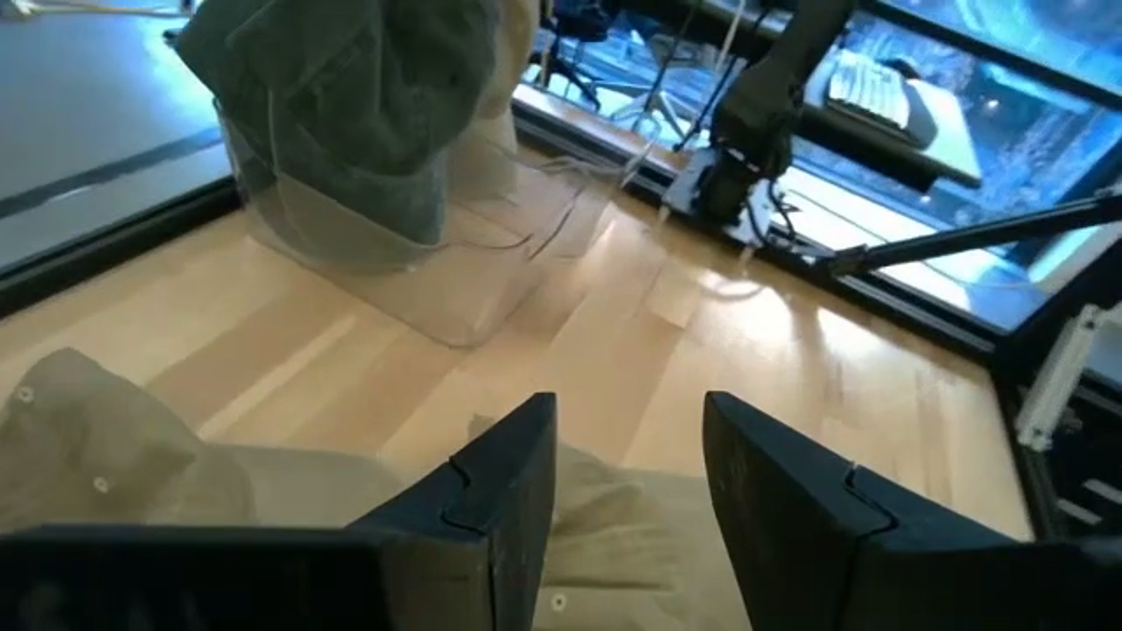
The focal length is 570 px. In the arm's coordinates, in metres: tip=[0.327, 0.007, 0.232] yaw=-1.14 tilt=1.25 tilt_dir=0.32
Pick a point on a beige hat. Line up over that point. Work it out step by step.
Beige hat: at (107, 461)
Where the gripper would land: below the picture
Error right in the picture ≈ -0.171 m
Error up in the picture ≈ 0.086 m
Picture right, in the arm's axes = (cos(yaw), sin(yaw)) = (cos(-1.14), sin(-1.14)) = (0.418, -0.909)
Picture up, in the arm's axes = (-sin(yaw), cos(yaw)) = (0.909, 0.418)
Move = error right × picture right + error up × picture up = -0.171 × (0.418, -0.909) + 0.086 × (0.909, 0.418) = (0.007, 0.191) m
Target = tip + move = (0.327, 0.007) + (0.007, 0.191) = (0.334, 0.198) m
Distance to move = √(0.007² + 0.191²) = 0.191 m
Lined up before moving (within 0.02 m)? 0.191 ≥ 0.02, so no
